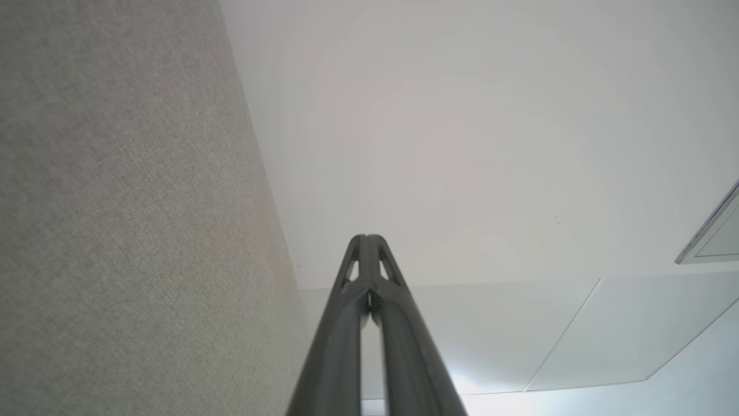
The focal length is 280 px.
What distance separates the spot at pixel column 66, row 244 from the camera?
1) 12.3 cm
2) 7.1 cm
1) 12.3 cm
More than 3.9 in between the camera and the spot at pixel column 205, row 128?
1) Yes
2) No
1) Yes
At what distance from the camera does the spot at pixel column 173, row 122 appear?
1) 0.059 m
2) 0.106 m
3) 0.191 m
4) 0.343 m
3) 0.191 m
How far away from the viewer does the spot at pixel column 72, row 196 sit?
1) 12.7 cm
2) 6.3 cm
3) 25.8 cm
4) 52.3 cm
1) 12.7 cm
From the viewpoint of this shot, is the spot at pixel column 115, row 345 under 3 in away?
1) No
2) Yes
1) No
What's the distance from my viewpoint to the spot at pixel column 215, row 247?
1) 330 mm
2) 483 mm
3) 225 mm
3) 225 mm
